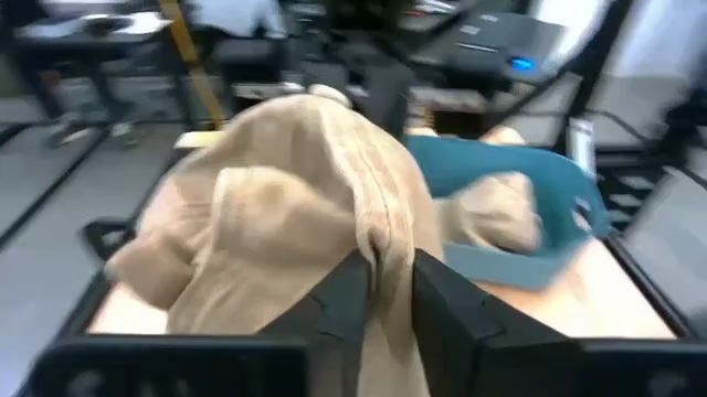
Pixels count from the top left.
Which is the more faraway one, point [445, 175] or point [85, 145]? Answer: point [85, 145]
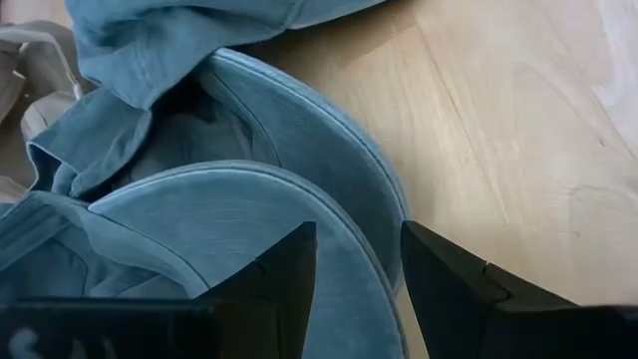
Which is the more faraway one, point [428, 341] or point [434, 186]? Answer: point [434, 186]
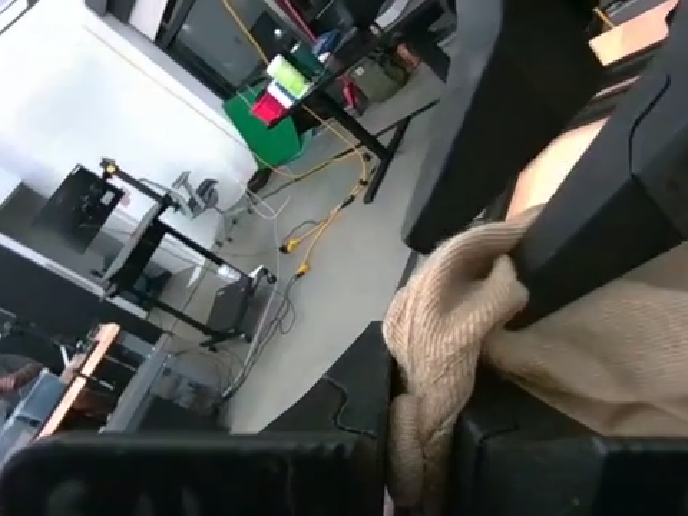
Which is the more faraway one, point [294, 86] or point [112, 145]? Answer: point [112, 145]
